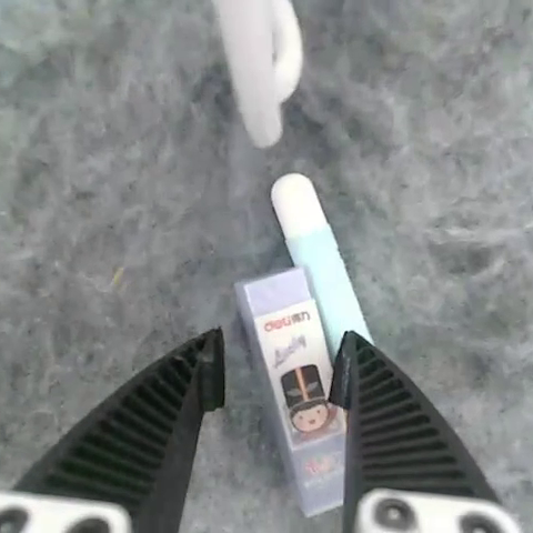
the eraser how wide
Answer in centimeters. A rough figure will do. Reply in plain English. The eraser: about 2 centimetres.
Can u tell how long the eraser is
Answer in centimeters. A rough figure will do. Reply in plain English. Probably 6 centimetres.
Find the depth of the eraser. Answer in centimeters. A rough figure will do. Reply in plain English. It's roughly 13 centimetres from the lens.
